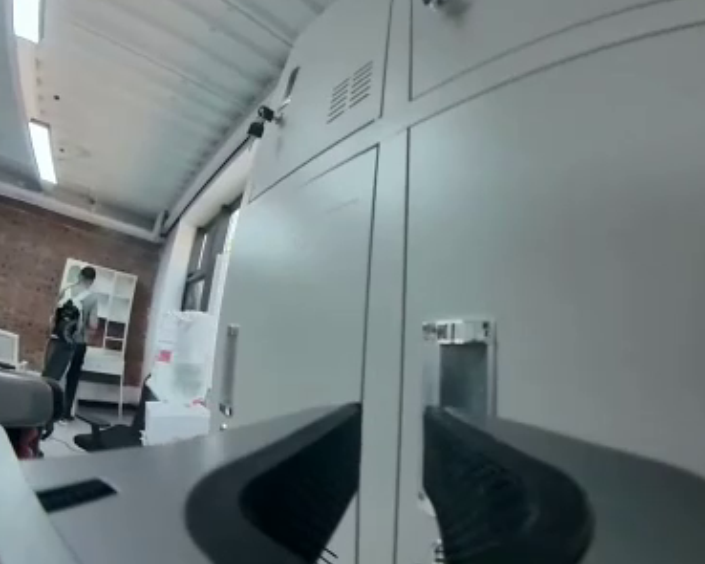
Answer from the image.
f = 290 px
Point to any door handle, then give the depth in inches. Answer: <459, 366>, 5.4 in
